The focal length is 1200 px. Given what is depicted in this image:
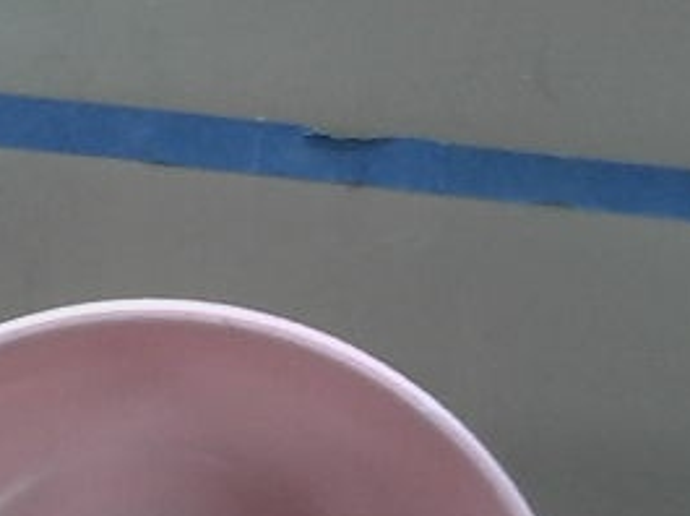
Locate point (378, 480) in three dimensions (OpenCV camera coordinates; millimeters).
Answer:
(6, 37, 201)

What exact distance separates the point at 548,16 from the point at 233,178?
6.8 cm

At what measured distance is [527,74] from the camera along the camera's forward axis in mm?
239

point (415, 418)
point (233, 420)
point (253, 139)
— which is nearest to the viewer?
point (415, 418)

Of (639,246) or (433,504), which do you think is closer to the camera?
(433,504)

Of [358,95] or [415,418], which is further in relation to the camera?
[358,95]

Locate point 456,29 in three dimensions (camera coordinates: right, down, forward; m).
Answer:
(0.021, -0.043, 0.237)

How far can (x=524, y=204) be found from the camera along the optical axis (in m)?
0.239

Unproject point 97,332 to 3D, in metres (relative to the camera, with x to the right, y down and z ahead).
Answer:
(-0.036, 0.011, 0.173)

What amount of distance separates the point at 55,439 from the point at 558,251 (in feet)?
0.337

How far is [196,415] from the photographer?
0.688 ft

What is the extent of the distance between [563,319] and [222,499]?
75 mm

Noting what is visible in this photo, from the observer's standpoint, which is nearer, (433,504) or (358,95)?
(433,504)

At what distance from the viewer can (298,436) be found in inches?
8.10

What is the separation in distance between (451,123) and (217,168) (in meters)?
0.046

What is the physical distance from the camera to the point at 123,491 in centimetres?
21.7

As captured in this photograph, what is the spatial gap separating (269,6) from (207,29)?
0.013 metres

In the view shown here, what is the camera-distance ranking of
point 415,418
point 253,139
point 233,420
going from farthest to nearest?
1. point 253,139
2. point 233,420
3. point 415,418

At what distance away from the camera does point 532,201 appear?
0.239m

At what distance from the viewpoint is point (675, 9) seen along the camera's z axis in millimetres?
243

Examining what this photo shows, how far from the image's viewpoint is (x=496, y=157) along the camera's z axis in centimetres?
23.8

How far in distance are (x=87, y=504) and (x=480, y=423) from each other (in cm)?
7.8

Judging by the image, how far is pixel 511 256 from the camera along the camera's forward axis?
0.784 feet
